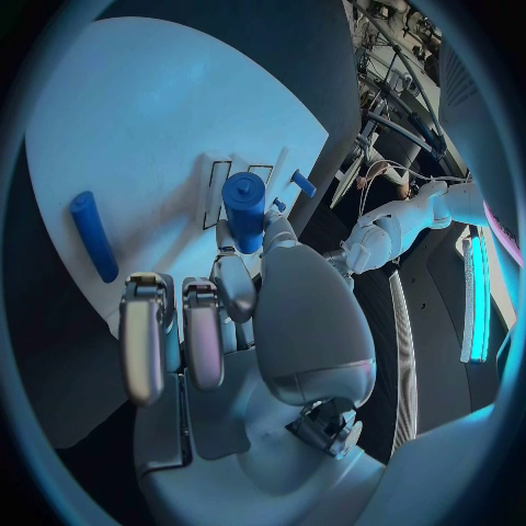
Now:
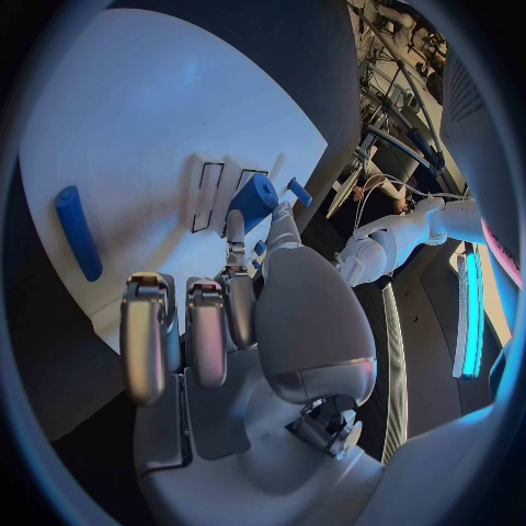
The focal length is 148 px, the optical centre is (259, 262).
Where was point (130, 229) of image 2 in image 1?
[144, 230]
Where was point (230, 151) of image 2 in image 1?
[236, 149]
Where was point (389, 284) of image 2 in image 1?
[396, 271]
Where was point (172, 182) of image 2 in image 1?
[183, 182]
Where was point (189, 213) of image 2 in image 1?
[199, 211]
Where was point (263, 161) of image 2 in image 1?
[268, 156]
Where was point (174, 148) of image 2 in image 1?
[184, 149]
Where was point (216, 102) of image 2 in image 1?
[221, 103]
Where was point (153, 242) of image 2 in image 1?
[166, 241]
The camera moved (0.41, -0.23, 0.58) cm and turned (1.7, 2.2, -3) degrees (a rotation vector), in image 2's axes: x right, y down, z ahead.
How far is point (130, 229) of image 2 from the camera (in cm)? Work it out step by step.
Same point in image 1: (144, 230)
Lens distortion: too large to triangulate
Depth by eye: about 8.2 cm
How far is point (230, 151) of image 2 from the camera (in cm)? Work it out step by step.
Same point in image 1: (236, 149)
Lens distortion: too large to triangulate
Depth by eye: about 11.1 cm
